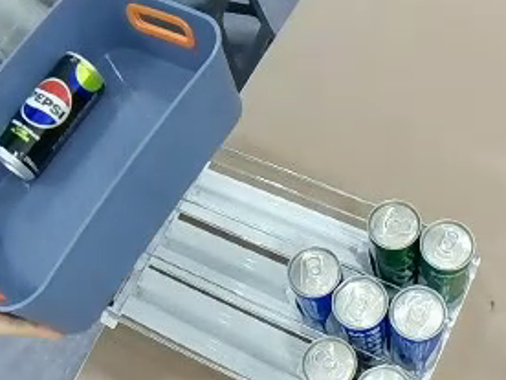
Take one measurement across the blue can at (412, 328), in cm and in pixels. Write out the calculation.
Actual span ≈ 4.8 cm
Opposite edges: (391, 324), (443, 334)
Span in pixels = sqrt((443 - 391)^2 + (334 - 324)^2) = 53 px
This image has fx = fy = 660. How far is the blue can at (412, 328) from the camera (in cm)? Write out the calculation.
Distance = focal length * actual span / span in pixels = 660 * 4.8 / 53 = 59.8 cm
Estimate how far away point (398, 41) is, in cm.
87.1
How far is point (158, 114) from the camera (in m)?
0.633
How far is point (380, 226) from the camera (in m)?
0.621
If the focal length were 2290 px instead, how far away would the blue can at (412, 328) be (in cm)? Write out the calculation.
Distance = focal length * actual span / span in pixels = 2290 * 4.8 / 53 = 207.4 cm
